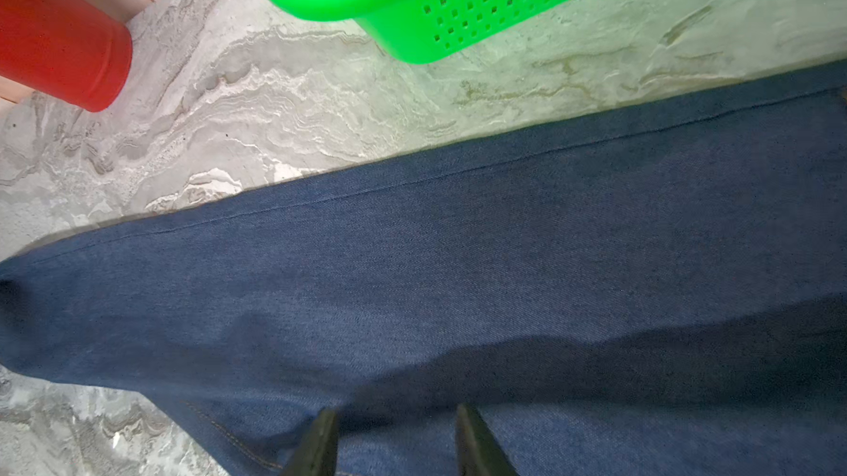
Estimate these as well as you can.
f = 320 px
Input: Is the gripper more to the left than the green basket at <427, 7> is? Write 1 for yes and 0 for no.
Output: 1
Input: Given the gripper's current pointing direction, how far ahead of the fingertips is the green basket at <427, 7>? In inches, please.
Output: Around 4.3in to go.
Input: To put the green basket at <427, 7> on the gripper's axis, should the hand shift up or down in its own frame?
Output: It's up in the gripper's frame.
